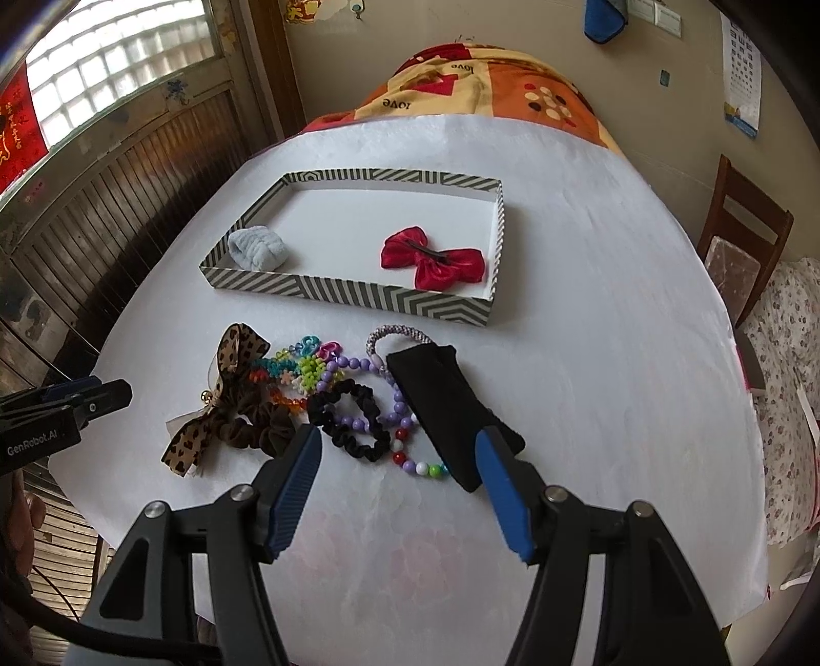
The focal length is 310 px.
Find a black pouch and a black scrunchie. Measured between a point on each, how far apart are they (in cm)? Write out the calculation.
Black pouch: at (439, 396), depth ≈ 20.2 cm
Black scrunchie: at (343, 438), depth ≈ 21.6 cm
Gap across the image ≈ 7.4 cm
Depth gap = 21.6 - 20.2 = 1.4 cm
Total distance = sqrt(gap across the image^2 + depth gap^2) = sqrt(7.4^2 + 1.4^2) = 7.5 cm
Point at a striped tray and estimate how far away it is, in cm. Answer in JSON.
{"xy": [334, 290], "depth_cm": 28.1}
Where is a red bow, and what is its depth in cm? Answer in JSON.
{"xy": [439, 271], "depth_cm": 29.2}
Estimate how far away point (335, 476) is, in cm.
21.3
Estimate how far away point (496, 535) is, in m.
0.180
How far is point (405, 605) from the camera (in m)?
0.158
